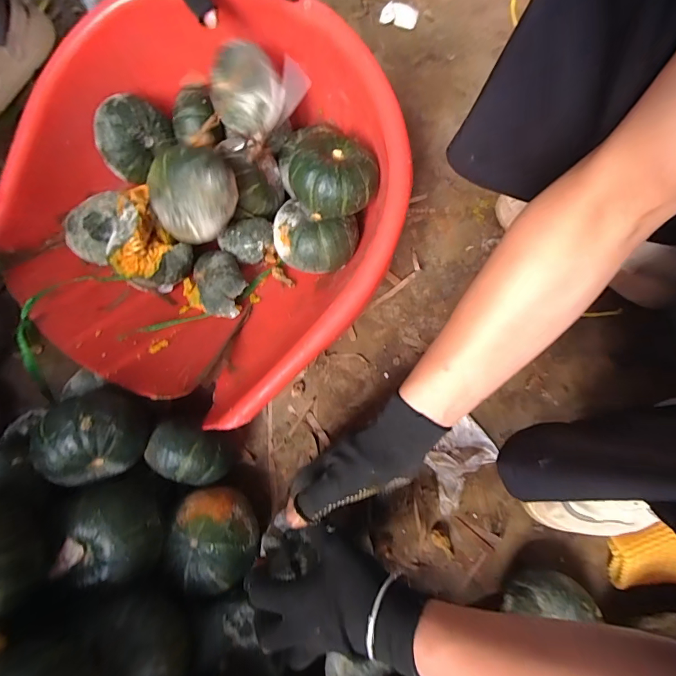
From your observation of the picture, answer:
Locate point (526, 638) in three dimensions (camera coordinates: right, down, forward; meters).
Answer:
(0.120, 0.192, 0.242)

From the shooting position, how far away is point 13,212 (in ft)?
1.548

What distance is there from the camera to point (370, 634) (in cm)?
27.3

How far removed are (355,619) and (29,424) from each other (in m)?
0.394

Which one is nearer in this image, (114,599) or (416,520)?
(114,599)

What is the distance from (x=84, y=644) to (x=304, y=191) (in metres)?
0.442

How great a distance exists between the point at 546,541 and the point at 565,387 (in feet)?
0.584

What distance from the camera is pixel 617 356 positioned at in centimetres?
47.3

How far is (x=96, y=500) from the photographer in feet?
1.132

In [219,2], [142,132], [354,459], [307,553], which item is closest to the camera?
[354,459]

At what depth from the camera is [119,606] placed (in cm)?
32.0

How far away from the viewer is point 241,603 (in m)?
0.363

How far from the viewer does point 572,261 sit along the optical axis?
0.807 feet

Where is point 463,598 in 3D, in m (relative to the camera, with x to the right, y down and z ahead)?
(0.134, 0.279, 0.405)

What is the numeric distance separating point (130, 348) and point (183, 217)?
0.157 meters

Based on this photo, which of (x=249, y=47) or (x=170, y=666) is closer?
(x=170, y=666)

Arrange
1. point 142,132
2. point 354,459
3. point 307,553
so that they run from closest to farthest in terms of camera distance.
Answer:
point 354,459 < point 307,553 < point 142,132

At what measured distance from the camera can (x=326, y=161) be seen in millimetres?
407

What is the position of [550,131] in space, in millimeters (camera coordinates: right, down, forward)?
(168, -164, 300)

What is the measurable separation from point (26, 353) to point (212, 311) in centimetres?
20.1

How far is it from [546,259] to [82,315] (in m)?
0.482

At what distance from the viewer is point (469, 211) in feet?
1.777

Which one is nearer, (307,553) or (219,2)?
(307,553)
